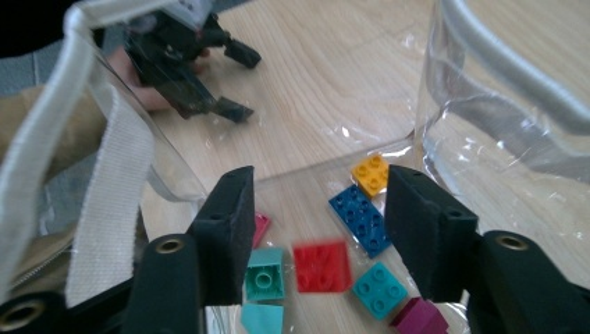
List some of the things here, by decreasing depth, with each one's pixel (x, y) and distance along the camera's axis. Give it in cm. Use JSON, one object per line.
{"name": "clear plastic bag", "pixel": [297, 205], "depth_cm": 29.3}
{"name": "magenta toy brick", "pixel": [262, 221], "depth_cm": 27.8}
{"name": "yellow toy brick", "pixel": [370, 176], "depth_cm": 27.6}
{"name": "blue toy brick", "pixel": [352, 208], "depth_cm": 27.5}
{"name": "blue toy brick", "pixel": [263, 277], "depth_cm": 24.7}
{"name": "red toy brick", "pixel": [319, 267], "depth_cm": 24.1}
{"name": "blue toy brick", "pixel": [377, 288], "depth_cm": 23.6}
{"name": "clear plastic bag", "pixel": [132, 149], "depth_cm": 15.5}
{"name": "clear plastic bag", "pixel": [509, 139], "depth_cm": 14.0}

